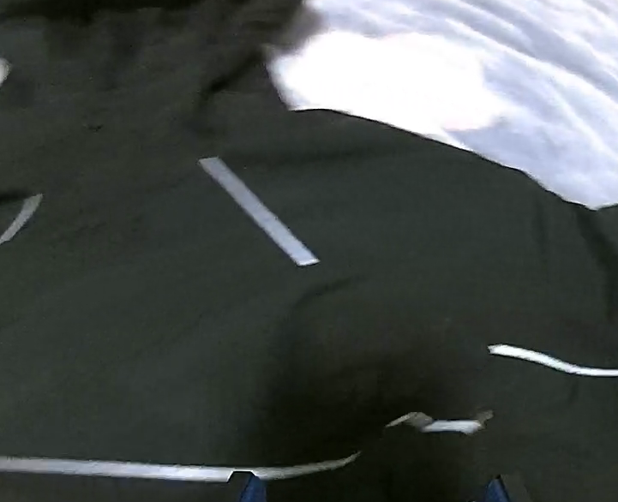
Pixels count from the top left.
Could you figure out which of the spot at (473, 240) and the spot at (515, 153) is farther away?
The spot at (515, 153).
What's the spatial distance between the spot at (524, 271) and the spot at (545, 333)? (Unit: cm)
~3.8 cm.
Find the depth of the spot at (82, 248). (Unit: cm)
~27.2 cm.
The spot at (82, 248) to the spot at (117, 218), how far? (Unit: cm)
~2.5 cm.
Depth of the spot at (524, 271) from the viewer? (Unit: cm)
~26.7 cm.
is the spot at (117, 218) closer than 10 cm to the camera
No.
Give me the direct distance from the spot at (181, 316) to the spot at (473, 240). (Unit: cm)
~15.7 cm.
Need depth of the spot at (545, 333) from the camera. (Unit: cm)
~24.4 cm.
